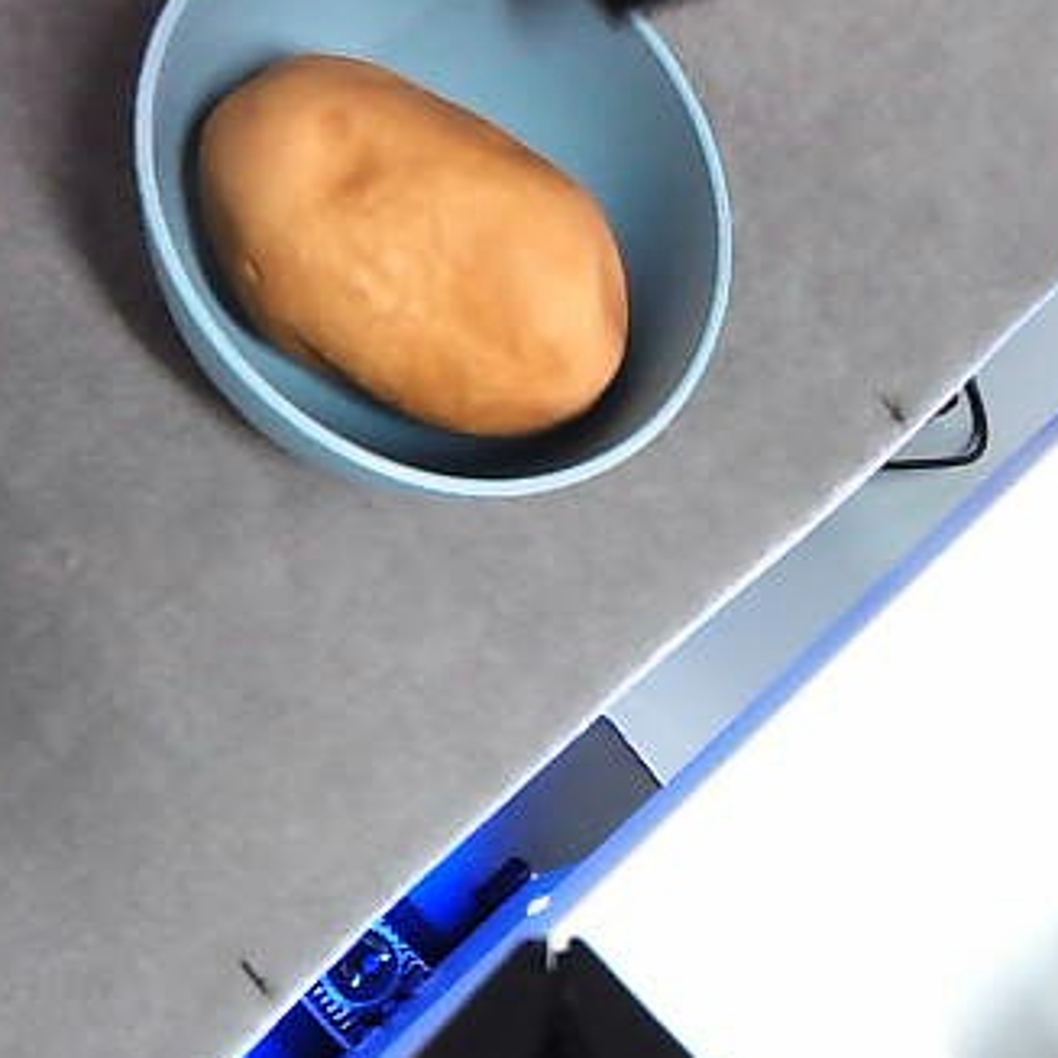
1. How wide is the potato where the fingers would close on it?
approximately 55 mm
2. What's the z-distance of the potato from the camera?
approximately 275 mm
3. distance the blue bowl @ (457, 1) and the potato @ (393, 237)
approximately 67 mm
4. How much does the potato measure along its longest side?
approximately 90 mm
